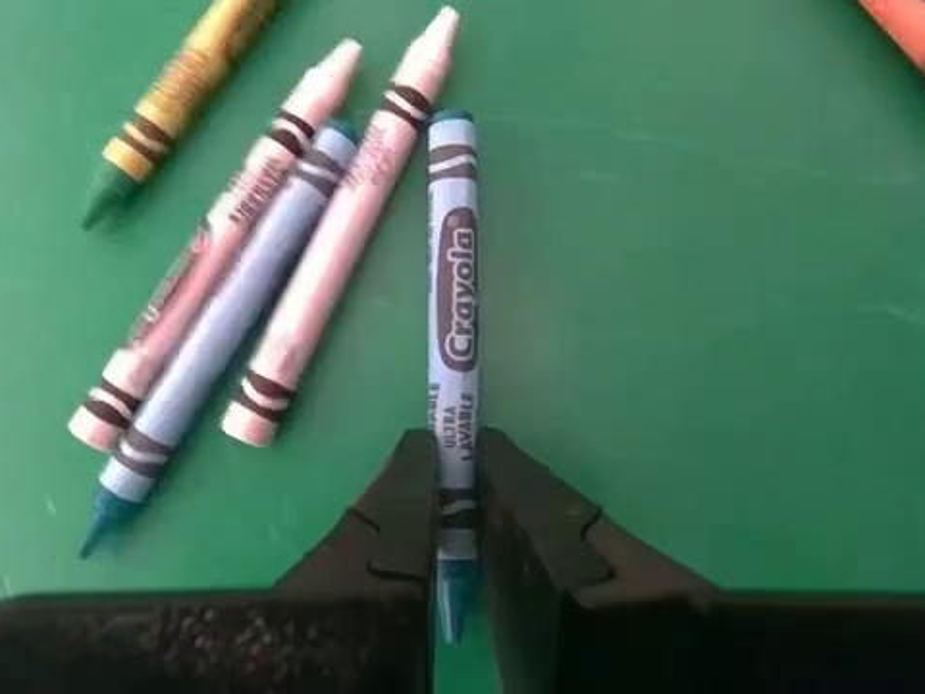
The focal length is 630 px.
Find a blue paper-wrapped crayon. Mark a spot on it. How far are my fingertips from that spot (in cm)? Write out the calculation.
Where the fingertips would meet: at (458, 462), depth ~ 11.0 cm
Blue paper-wrapped crayon: at (451, 290), depth ~ 10.5 cm
Ahead = object depth - fingertip depth = 10.5 - 11.0 = -0.5 cm
Right of the fingertips ~ -0.1 cm
Down from the fingertips ~ -3.0 cm
Total distance = sqrt(ahead**2 + right**2 + down**2) = sqrt((-0.5)**2 + (-0.1)**2 + (-3.0)**2) = 3.0 cm
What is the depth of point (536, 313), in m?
0.12
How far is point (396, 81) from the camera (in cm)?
11.8
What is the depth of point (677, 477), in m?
0.11
